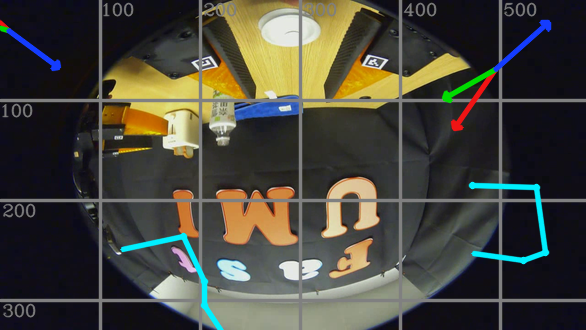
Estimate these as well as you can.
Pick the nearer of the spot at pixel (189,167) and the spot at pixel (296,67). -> The spot at pixel (296,67).
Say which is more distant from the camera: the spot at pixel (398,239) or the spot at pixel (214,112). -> Probably the spot at pixel (398,239).
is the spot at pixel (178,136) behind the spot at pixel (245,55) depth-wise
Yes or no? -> Yes.
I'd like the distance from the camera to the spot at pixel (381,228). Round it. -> It's about 59 centimeters away.
